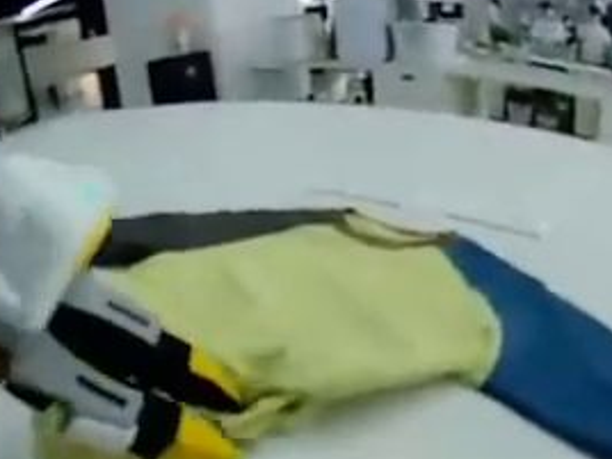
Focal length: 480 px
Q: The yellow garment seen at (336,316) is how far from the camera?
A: Roughly 33.5cm from the viewpoint.
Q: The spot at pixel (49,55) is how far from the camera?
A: Roughly 477.7cm from the viewpoint.
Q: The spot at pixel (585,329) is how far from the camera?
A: Roughly 32.9cm from the viewpoint.
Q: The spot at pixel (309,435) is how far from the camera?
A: Roughly 24.6cm from the viewpoint.
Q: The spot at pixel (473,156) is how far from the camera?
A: Roughly 75.1cm from the viewpoint.
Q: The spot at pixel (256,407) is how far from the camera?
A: Roughly 26.0cm from the viewpoint.
